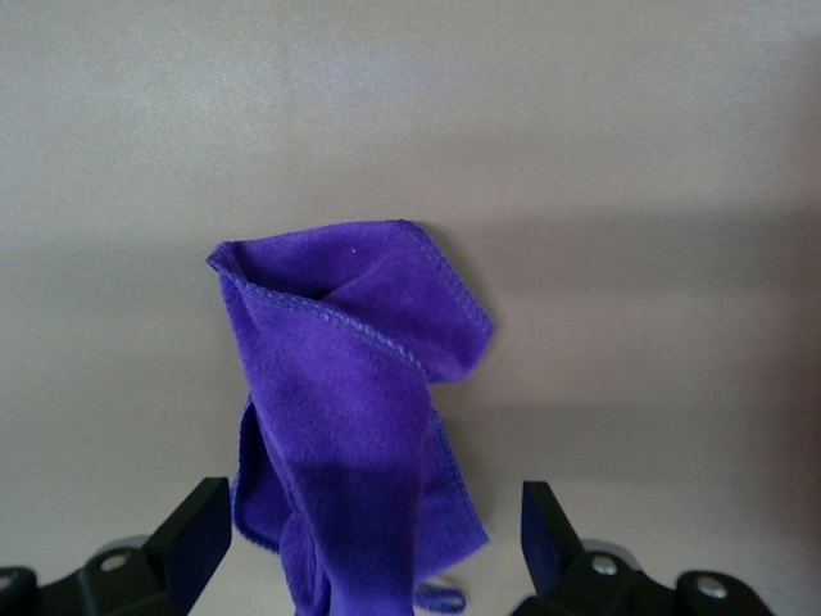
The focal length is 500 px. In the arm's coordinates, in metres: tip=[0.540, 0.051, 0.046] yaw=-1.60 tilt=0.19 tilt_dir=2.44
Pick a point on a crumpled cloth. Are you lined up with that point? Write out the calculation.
Crumpled cloth: pixel (353, 411)
Spot straight below the gripper: (381, 490)
Gap right in the image ≈ -0.008 m
Gap up in the image ≈ 0.030 m
Image right, in the arm's axes = (cos(yaw), sin(yaw)) = (cos(-1.60), sin(-1.60)) = (-0.029, -1.000)
Image up, in the arm's axes = (-sin(yaw), cos(yaw)) = (1.000, -0.029)
Move = gap right × image right + gap up × image up = -0.008 × (-0.029, -1.000) + 0.030 × (1.000, -0.029) = (0.030, 0.007) m
Goal = tip + move = (0.540, 0.051) + (0.030, 0.007) = (0.570, 0.058) m
Length of the move = √(0.030² + 0.007²) = 0.031 m
Lined up (within 0.02 m)? 0.031 ≥ 0.02, so no
